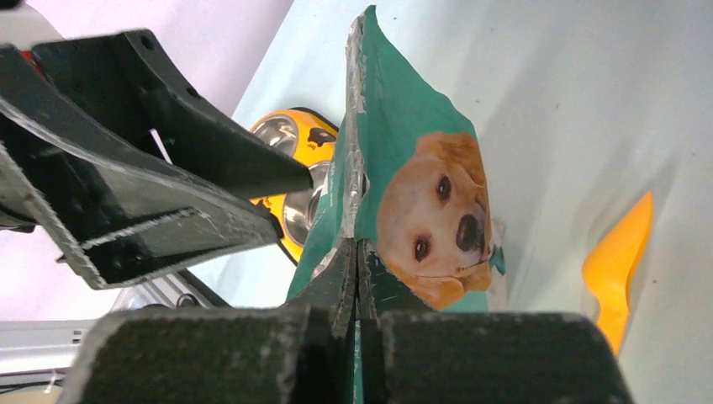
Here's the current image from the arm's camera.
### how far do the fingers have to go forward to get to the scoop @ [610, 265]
Roughly 89 millimetres ahead of the tips.

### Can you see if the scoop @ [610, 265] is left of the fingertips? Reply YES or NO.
NO

